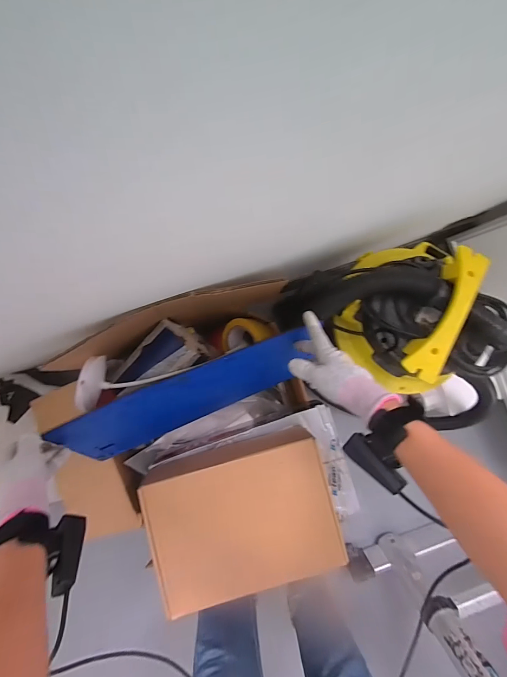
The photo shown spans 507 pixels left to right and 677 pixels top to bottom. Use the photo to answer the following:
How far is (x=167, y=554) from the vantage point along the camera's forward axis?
49.6 centimetres

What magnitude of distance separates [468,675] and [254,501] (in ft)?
1.92

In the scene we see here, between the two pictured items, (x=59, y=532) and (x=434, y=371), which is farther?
(x=434, y=371)

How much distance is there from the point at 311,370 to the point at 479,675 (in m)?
0.72

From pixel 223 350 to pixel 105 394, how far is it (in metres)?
0.24

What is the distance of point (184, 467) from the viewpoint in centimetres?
54.1

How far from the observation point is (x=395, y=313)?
1.700 ft

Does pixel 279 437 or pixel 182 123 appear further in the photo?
pixel 182 123

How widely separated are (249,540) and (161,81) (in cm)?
84.3

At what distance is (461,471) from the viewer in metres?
0.28

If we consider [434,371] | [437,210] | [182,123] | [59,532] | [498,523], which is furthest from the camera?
[437,210]

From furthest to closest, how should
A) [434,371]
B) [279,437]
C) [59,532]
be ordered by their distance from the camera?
[279,437], [434,371], [59,532]

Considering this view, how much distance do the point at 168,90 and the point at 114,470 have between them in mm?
753

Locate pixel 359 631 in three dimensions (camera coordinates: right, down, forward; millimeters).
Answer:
(253, 704, 855)

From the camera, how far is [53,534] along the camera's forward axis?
365 mm

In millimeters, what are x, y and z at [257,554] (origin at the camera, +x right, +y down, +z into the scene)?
(5, 314, 506)

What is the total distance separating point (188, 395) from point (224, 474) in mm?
135

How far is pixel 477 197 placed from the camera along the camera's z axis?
73.5 cm

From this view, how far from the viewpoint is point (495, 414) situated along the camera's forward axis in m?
0.99

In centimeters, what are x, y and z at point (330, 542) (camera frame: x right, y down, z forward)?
(11.2, 29.9, 51.2)

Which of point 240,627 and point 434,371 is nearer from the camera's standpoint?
point 434,371

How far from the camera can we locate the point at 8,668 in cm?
24.3

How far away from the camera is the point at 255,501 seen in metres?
0.52
